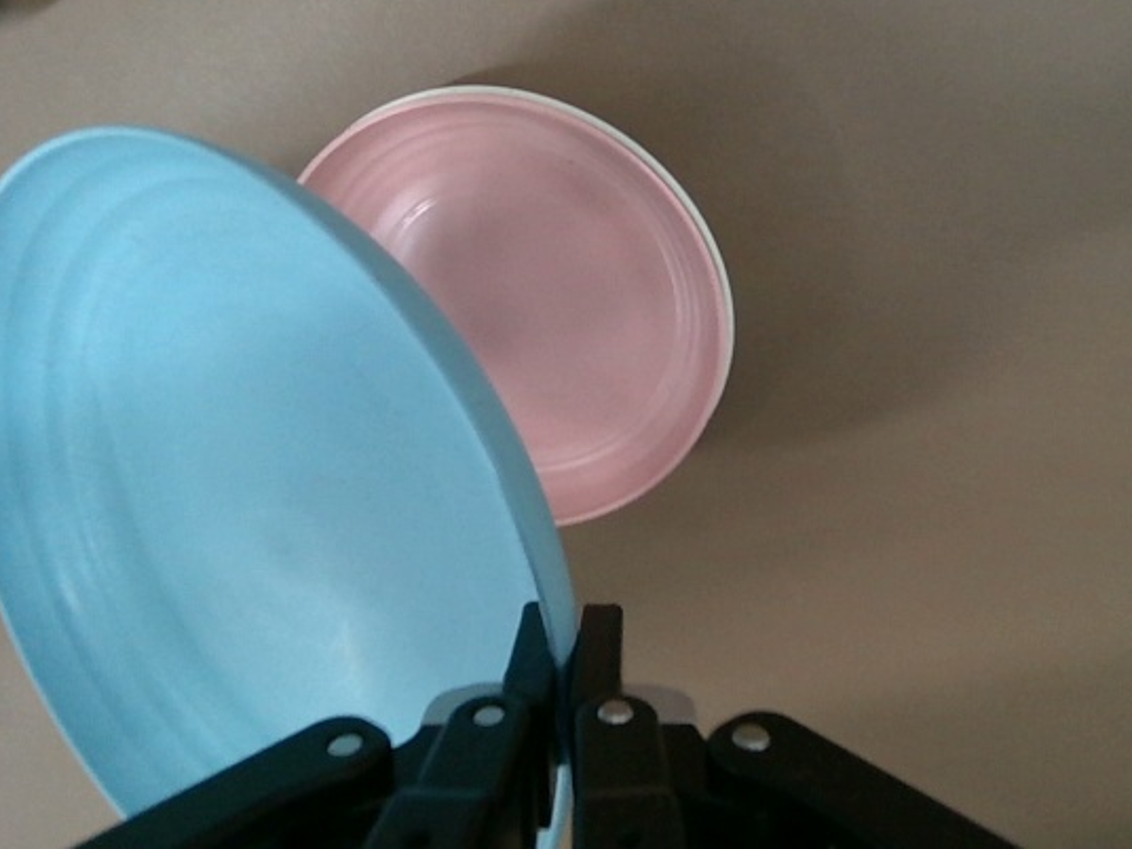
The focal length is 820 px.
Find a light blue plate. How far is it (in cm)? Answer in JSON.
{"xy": [224, 469], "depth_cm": 19.6}
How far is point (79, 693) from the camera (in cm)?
21.1
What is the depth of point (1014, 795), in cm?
45.6
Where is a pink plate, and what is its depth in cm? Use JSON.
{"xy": [560, 322], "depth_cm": 34.3}
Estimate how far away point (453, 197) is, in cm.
33.0
